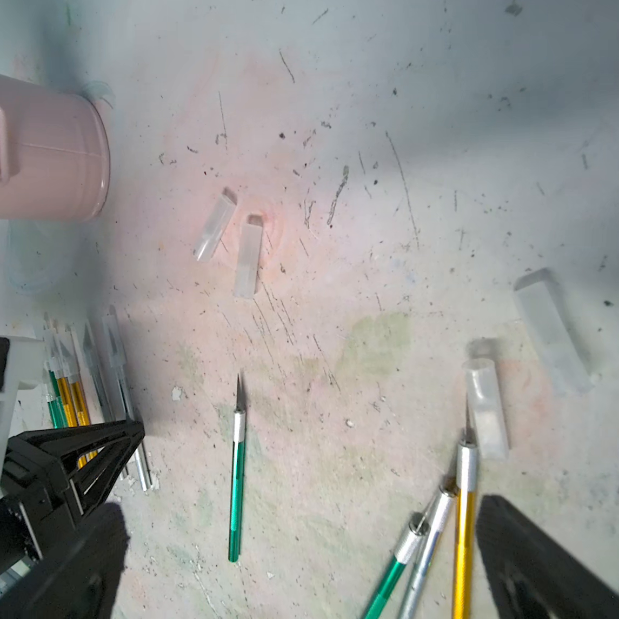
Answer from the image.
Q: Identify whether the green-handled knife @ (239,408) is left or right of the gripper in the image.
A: Hmm, left.
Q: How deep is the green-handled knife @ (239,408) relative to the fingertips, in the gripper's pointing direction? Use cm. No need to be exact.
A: About 13 cm, forward only.
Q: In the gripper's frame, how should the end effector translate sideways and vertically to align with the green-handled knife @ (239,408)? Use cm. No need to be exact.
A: It's 4 cm left and 8 cm down.
